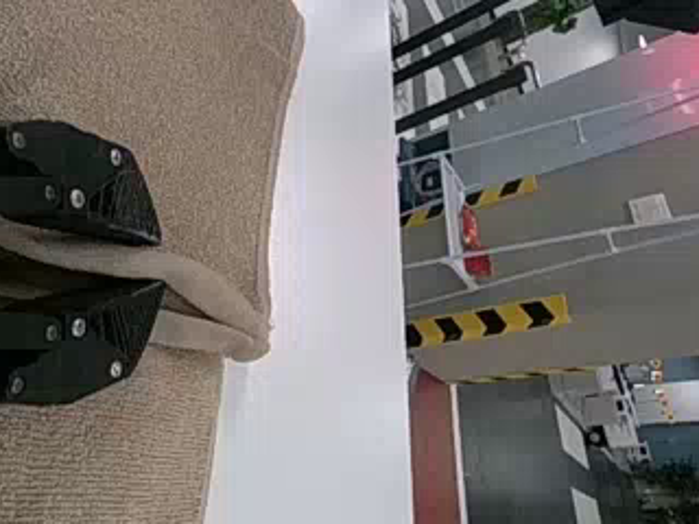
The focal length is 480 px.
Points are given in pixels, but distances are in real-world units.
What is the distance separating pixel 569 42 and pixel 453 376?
24.738 ft

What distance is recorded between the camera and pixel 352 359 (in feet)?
1.172

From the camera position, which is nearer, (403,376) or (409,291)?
(403,376)

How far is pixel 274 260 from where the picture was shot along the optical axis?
0.993 ft

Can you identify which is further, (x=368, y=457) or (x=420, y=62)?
(x=420, y=62)

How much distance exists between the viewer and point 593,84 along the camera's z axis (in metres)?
2.292

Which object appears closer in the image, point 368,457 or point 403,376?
point 368,457

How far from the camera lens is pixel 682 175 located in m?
1.890

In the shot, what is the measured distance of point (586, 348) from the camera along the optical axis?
7.278 ft

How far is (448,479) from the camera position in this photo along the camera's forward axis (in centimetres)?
261.0

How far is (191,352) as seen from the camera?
21.5 cm

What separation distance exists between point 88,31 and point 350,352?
258 millimetres

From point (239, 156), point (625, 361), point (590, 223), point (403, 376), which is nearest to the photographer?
point (239, 156)

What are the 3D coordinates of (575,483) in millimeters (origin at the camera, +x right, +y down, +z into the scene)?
(2660, 2621, 5734)

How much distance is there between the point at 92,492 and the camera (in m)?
0.164

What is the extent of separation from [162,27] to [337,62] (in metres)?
0.256

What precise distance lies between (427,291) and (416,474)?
0.906 meters

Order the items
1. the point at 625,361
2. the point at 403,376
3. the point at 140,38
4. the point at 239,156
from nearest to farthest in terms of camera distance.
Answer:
the point at 140,38 → the point at 239,156 → the point at 403,376 → the point at 625,361

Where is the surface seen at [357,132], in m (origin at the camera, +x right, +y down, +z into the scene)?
(0.007, -0.128, 0.469)

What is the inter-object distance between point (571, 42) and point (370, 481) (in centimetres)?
931.9

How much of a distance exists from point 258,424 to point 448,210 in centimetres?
181.0

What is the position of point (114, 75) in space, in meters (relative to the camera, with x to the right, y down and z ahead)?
(-0.107, -0.085, 0.209)

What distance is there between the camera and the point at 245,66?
29.5 cm
